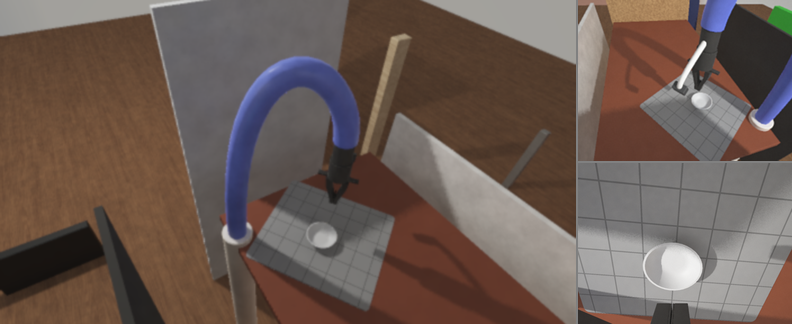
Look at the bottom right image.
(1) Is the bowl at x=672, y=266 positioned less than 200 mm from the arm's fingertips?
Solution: yep
